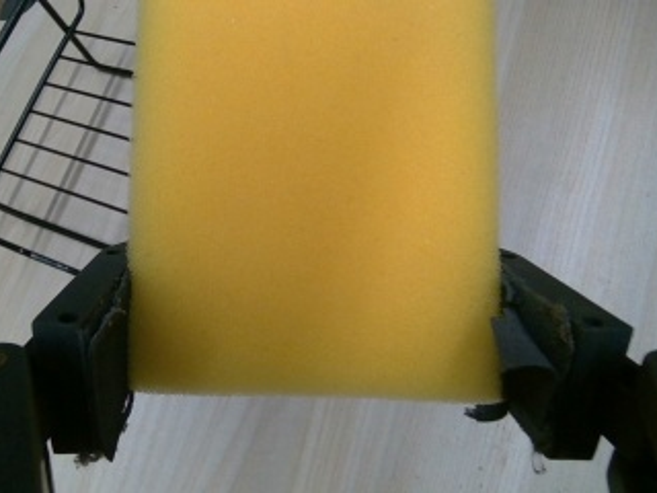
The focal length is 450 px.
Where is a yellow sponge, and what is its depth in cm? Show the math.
Position in the image: (315, 206)
Opposite edges: (132, 200), (495, 200)
Apparent size = 495 - 132 = 363 px
Physical size ~ 6.8 cm
Depth = focal length * physical size / apparent size = 450 * 6.8 / 363 = 8.4 cm
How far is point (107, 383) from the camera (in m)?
0.072
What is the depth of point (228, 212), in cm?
8.2
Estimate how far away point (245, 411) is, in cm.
21.5
